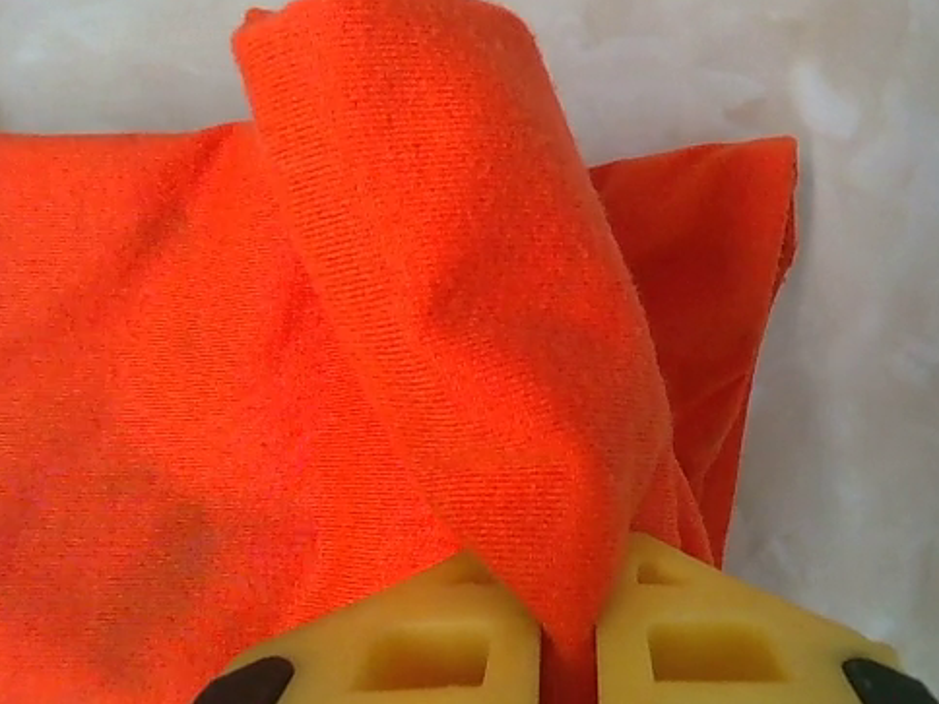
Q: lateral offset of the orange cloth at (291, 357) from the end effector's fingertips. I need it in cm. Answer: left by 4.7
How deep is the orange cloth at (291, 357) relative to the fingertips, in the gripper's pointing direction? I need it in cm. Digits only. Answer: 4.3
